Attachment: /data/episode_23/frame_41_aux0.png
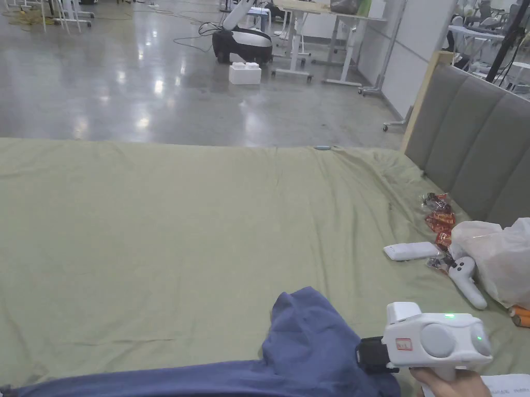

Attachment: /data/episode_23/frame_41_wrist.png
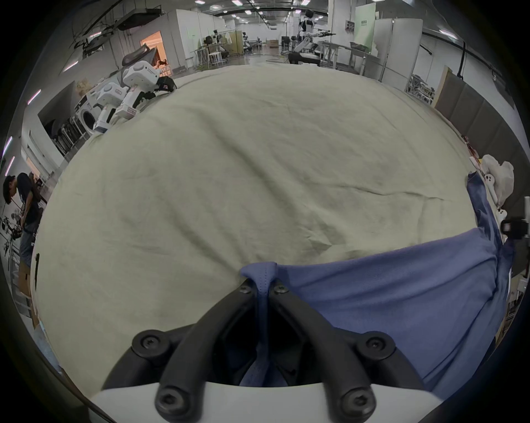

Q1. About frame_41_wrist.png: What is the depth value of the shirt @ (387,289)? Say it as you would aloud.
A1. Nine centimetres

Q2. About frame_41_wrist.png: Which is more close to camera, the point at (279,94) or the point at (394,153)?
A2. The point at (394,153)

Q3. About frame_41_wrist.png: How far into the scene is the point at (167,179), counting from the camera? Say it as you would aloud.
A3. Fifteen centimetres

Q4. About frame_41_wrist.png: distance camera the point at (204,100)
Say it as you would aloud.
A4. Twenty-six centimetres

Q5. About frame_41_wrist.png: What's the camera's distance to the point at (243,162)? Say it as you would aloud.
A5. Fifteen centimetres

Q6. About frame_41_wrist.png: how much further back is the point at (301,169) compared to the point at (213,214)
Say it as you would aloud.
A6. Two centimetres

